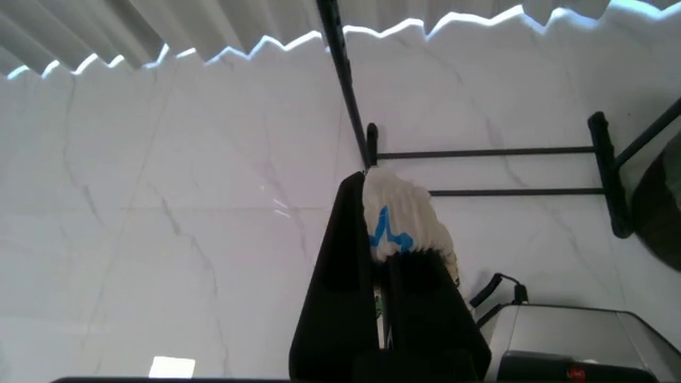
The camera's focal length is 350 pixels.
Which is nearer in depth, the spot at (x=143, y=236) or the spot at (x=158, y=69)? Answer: The spot at (x=143, y=236)
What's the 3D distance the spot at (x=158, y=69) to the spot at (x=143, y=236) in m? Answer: 0.776 metres
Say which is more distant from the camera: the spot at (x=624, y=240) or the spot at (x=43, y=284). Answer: The spot at (x=43, y=284)
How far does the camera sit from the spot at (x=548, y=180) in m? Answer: 1.060 metres
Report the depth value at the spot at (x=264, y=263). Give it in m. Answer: 1.105 metres
